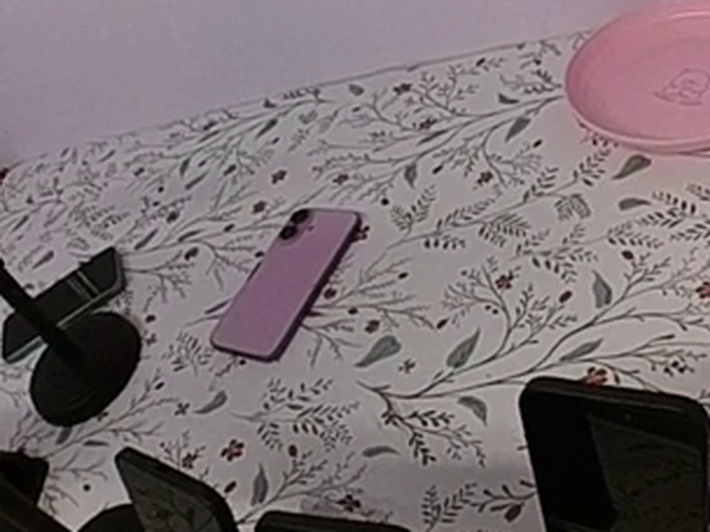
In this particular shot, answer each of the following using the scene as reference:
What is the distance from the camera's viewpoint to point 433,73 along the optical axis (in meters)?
0.746

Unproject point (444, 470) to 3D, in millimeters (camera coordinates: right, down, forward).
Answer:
(50, 119, 451)

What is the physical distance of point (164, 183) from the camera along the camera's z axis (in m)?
0.819

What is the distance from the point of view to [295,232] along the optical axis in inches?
25.66

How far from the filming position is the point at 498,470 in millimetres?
436

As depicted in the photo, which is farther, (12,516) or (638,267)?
(638,267)

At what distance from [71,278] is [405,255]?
1.160 ft

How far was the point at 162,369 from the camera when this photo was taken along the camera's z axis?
61.5 cm

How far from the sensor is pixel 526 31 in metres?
0.713

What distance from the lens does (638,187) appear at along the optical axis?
53.4cm

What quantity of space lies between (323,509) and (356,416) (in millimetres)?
67

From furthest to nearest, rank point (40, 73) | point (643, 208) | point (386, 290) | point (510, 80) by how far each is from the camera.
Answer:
point (40, 73) → point (510, 80) → point (386, 290) → point (643, 208)

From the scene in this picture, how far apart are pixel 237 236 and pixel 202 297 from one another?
70mm

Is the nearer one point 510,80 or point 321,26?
point 510,80

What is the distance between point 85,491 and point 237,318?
178 millimetres

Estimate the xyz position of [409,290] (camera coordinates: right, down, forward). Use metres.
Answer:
(0.039, 0.017, 0.563)

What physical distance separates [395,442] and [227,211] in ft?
1.072

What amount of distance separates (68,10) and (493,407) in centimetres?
65.5

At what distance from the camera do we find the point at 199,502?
31.6cm

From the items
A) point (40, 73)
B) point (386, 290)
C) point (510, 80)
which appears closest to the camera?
point (386, 290)

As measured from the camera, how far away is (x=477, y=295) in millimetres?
531

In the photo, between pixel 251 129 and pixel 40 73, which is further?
pixel 40 73

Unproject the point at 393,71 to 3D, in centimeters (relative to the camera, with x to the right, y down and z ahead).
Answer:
(3.7, -19.5, 78.1)
